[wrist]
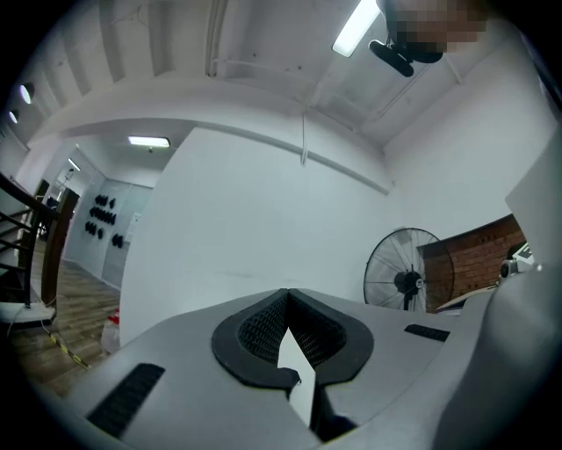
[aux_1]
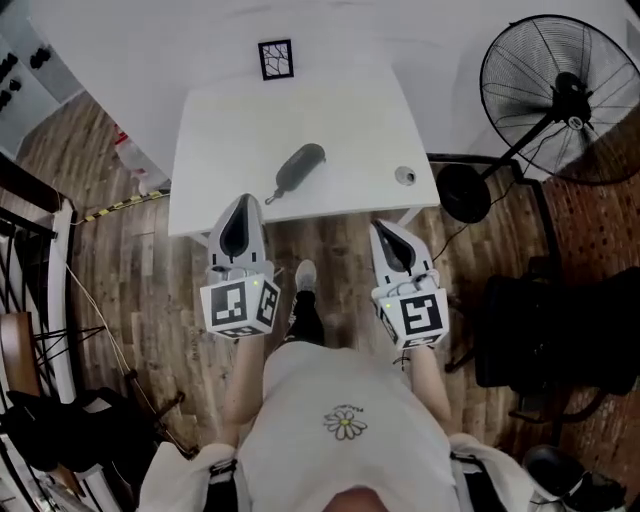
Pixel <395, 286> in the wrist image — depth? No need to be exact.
31 in
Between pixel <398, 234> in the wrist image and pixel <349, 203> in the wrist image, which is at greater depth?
Pixel <349, 203> in the wrist image
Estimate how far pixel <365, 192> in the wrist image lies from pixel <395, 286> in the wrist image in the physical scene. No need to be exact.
38 in
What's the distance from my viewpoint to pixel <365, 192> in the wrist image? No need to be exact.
52 in
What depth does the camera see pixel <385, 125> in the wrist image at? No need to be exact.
57 in
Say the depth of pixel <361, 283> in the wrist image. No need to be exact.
36 in
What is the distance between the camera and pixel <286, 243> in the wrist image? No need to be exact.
33 in
